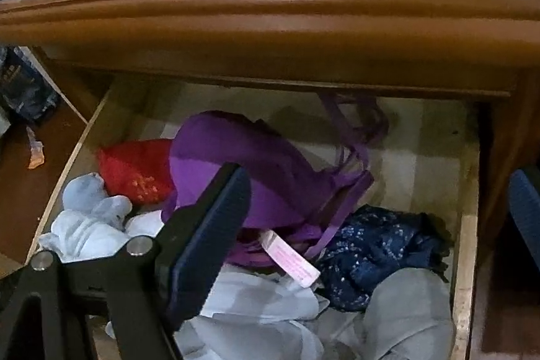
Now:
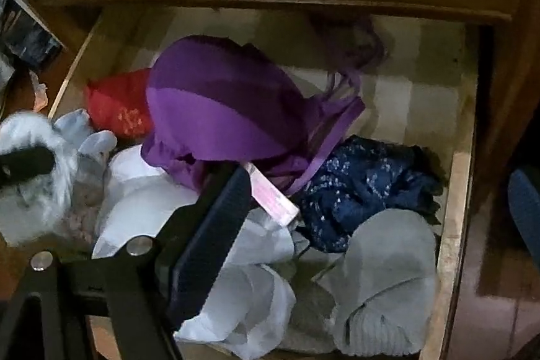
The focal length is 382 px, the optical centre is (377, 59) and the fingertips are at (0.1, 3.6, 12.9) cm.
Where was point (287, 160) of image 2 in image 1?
[303, 228]
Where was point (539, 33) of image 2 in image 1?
[532, 106]
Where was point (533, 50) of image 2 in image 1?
[528, 121]
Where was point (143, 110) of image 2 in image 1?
[159, 177]
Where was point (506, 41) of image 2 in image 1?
[504, 114]
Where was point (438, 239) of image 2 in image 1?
[451, 291]
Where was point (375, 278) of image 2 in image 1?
[396, 328]
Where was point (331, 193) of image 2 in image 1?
[349, 257]
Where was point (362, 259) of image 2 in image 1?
[381, 314]
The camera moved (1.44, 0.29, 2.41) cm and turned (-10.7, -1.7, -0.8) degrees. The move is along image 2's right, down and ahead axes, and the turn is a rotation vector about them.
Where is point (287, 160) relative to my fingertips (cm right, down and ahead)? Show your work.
Same point in image 1: (303, 228)
Lens distortion: too large to triangulate
Depth ≈ 26.2 cm
Right of the camera ≈ -6.5 cm
Down from the camera ≈ 7.2 cm
From the fingertips = (right, down, depth) − fingertips = (-6.5, 7.2, 26.2) − (0.1, 3.6, 12.9) = (-6.6, 3.6, 13.3) cm
Between the fingers? no
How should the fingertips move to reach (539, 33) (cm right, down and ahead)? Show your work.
Same point in image 1: (532, 106)
Lens distortion: too large to triangulate
Depth ≈ 16.4 cm
Right of the camera ≈ 7.4 cm
Down from the camera ≈ -1.2 cm
From the fingertips = (right, down, depth) − fingertips = (7.4, -1.2, 16.4) − (0.1, 3.6, 12.9) = (7.3, -4.8, 3.5) cm
Between the fingers? no
